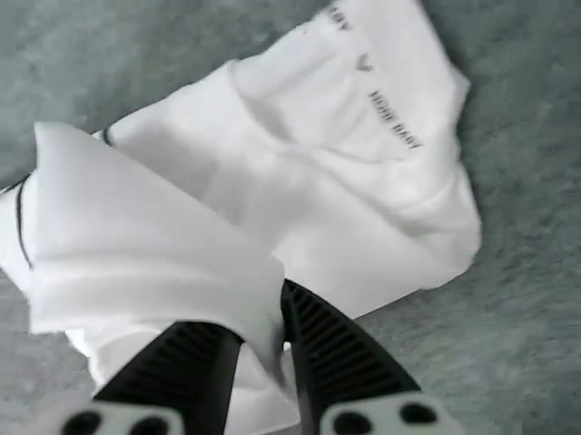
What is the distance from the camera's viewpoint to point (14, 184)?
17.6 cm

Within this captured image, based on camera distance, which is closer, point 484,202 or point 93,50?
point 93,50

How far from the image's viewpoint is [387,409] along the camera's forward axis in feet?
0.246

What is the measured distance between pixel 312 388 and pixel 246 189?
9.4 cm

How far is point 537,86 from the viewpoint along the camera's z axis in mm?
149

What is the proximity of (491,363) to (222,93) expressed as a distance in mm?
189

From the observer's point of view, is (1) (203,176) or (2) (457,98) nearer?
(2) (457,98)

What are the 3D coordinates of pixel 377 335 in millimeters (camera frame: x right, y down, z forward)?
(48, 62, 209)

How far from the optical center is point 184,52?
149 millimetres

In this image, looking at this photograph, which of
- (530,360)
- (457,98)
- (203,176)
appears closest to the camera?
(457,98)

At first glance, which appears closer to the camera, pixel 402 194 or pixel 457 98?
pixel 457 98

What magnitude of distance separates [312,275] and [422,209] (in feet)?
0.171

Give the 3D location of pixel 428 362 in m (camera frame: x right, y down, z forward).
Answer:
(0.076, 0.078, 0.216)

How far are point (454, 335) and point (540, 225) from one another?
0.223 feet

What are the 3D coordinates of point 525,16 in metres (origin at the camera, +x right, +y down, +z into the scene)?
(0.082, -0.066, 0.139)

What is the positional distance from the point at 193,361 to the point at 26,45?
0.435ft

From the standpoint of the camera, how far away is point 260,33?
14.4cm

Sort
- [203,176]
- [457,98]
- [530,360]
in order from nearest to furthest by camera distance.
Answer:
[457,98], [203,176], [530,360]

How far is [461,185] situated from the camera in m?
0.161

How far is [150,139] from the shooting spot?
15.3cm

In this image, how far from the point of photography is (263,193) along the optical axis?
0.541ft

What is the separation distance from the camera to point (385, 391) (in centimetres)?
8.2

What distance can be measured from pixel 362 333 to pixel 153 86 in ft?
0.380
